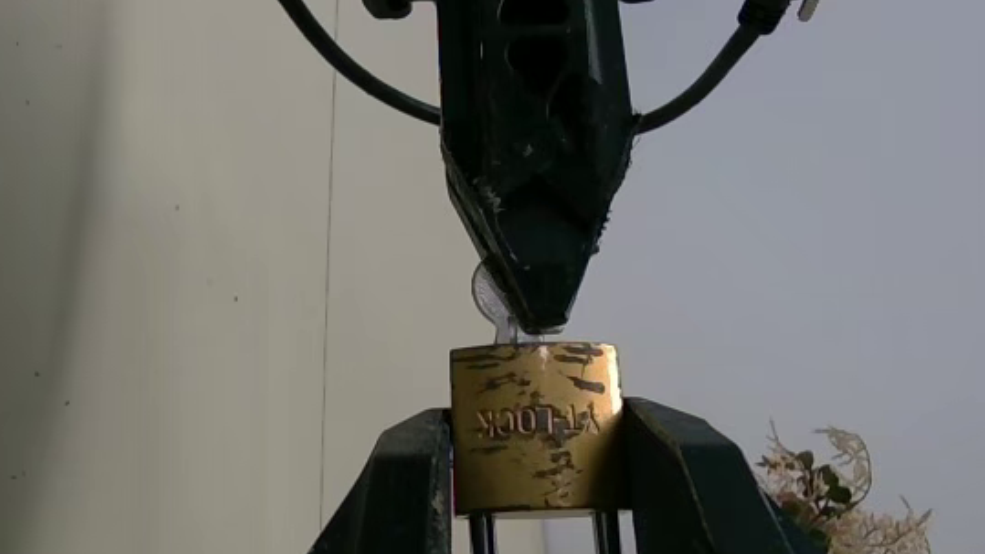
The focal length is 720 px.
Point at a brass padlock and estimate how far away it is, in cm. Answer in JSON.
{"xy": [536, 426], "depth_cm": 9.5}
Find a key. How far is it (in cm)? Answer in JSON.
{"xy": [487, 297], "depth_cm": 10.7}
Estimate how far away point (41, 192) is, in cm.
23.0
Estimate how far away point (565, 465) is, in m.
0.09
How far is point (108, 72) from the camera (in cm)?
27.0
